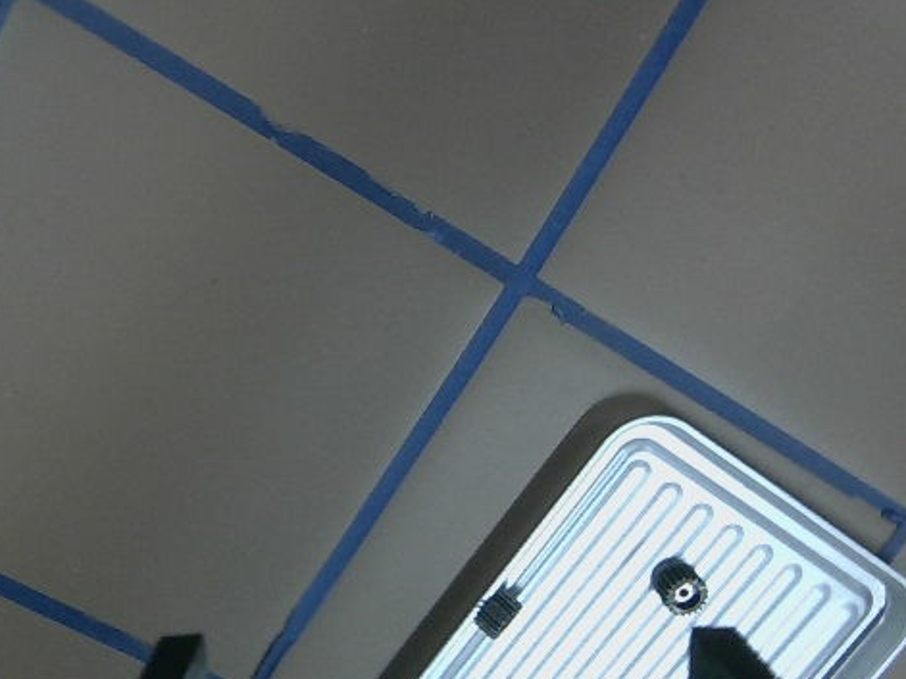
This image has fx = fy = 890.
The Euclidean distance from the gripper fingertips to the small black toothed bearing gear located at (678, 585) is 30 centimeters.
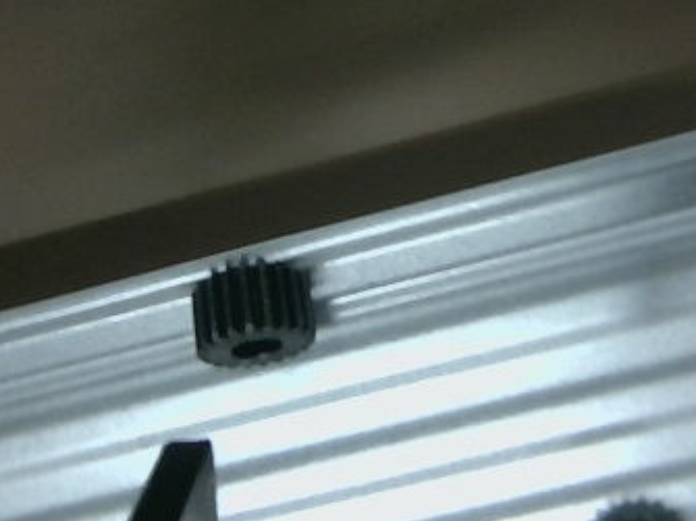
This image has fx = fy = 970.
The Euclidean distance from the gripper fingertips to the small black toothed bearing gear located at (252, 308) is 4 centimeters.
